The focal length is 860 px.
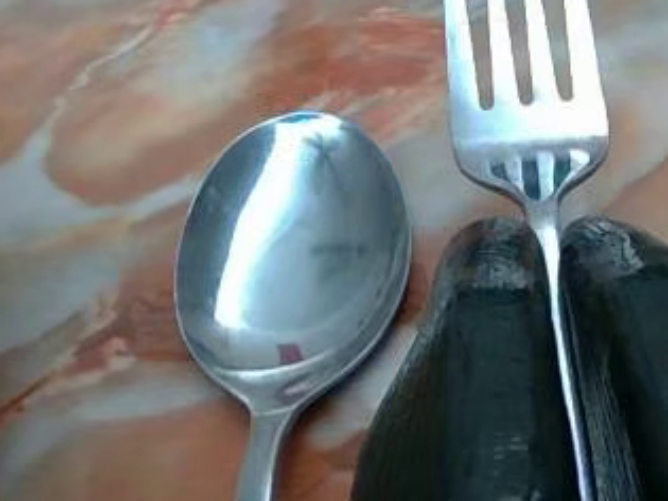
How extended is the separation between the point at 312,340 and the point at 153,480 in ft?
0.105

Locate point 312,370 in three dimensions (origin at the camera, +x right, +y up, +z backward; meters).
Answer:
(-0.003, -0.018, -0.131)

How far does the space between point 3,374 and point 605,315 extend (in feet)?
0.398

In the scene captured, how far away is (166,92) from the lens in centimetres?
22.9

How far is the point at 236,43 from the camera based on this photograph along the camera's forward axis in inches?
9.50

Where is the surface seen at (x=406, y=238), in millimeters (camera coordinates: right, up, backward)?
(12, 2, -146)

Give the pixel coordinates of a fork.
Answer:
(529, 128)

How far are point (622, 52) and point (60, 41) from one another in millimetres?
172

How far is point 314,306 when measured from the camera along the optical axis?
134mm

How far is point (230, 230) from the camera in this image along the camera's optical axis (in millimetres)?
146

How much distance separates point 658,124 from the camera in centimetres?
16.8

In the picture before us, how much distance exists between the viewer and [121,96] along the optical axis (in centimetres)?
23.3

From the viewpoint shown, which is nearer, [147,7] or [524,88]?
[524,88]

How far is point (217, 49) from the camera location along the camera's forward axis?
242 millimetres

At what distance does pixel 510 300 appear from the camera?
77mm

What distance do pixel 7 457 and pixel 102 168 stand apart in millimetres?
80

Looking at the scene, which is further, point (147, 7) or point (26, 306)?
point (147, 7)

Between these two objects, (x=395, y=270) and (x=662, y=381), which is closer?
(x=662, y=381)

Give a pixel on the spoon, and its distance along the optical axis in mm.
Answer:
(291, 249), 138 mm
